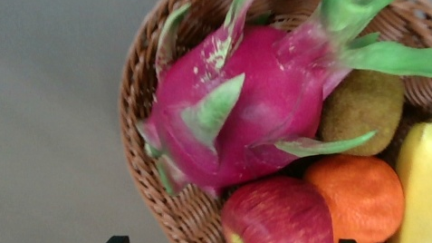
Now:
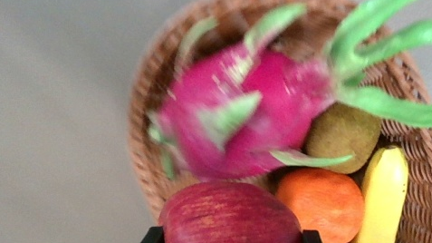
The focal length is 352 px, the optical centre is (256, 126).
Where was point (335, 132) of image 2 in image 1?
[353, 111]
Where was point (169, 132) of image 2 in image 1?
[157, 141]
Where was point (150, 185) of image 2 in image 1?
[156, 202]
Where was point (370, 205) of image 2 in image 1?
[412, 192]
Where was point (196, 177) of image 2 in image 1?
[198, 187]
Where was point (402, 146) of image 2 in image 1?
out of view
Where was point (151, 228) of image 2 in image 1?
on the gripper
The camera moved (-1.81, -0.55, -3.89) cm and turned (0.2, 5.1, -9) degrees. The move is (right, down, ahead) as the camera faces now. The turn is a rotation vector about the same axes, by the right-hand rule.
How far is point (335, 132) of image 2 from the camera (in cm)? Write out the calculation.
Same point in image 1: (353, 111)
Lens distortion: small
With the camera's turn undone = (353, 111) rotated by (-0.2, -5.1, 9) degrees = (321, 125)
Parallax in x = 321 - 335 = -14 px
Pixels from centre = 321 - 256 = 65 px
Depth = (focal length × move right - pixels from centre × move ahead) / parallax = (352 × (-1.81) - 65 × (-3.89)) / (-14) = (-637.12 - (-252.85)) / (-14) = -384.27 / (-14) = 27.4 cm
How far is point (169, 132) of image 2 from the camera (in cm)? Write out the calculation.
Same point in image 1: (157, 141)
Lens distortion: small
With the camera's turn undone = (157, 141) rotated by (-0.2, -5.1, 9) degrees = (121, 124)
Parallax in x = 121 - 169 = -48 px
Pixels from centre = 121 - 256 = -135 px
Depth = (focal length × move right - pixels from centre × move ahead) / parallax = (352 × (-1.81) - (-135) × (-3.89)) / (-48) = (-637.12 - 525.15) / (-48) = -1162.27 / (-48) = 24.2 cm
